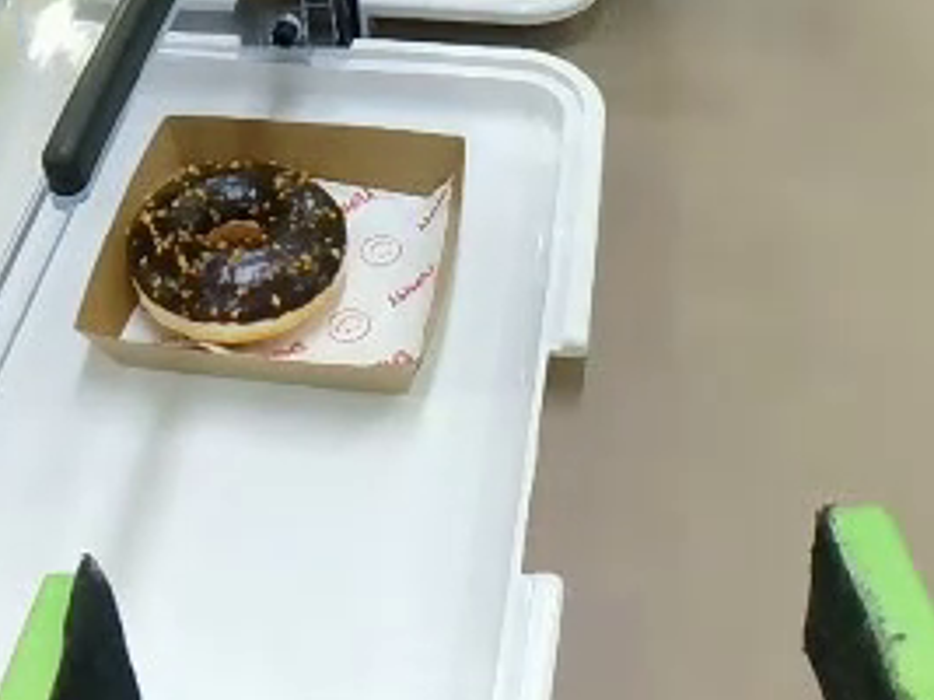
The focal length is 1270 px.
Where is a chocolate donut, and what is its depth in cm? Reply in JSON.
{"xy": [239, 239], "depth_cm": 54.3}
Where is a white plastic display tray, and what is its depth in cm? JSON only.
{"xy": [309, 547], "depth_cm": 45.3}
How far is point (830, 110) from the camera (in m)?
0.66
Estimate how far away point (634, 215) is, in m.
0.61
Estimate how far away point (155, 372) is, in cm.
51.3
